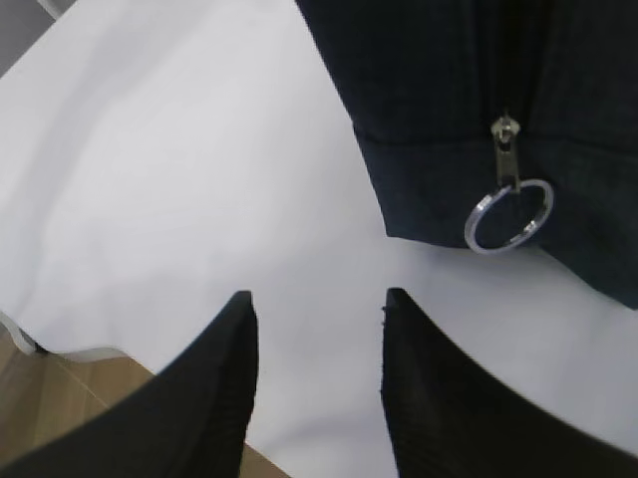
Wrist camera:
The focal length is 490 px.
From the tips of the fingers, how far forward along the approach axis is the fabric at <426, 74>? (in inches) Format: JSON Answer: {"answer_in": 0.9}
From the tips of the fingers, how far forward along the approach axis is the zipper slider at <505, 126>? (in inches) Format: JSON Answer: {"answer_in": 0.9}
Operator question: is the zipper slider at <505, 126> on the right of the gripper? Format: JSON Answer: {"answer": true}
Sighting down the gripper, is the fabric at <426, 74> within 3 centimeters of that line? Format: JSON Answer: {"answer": false}
